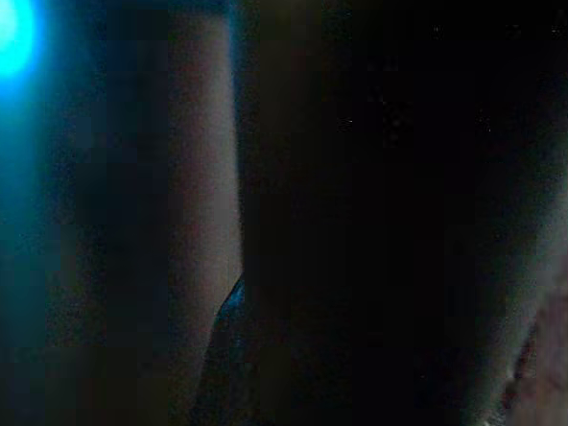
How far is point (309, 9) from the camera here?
5.5 cm

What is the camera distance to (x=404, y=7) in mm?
52

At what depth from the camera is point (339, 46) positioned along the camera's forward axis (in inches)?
2.19

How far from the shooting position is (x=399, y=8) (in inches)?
2.07

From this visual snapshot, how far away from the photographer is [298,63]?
0.06 metres

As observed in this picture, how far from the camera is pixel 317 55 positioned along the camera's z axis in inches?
2.22

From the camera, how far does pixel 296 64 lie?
0.188 ft
